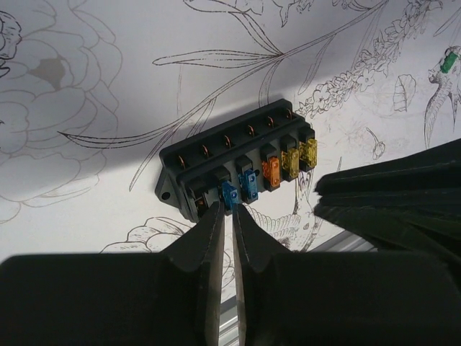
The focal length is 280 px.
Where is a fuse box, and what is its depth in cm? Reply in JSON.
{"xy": [240, 158], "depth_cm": 16.2}
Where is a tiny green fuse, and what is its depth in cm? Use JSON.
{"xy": [449, 61], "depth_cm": 28.4}
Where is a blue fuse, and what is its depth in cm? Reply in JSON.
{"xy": [247, 179], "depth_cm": 16.1}
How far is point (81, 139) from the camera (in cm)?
13.9
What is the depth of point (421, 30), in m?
0.241
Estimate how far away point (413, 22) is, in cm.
23.1
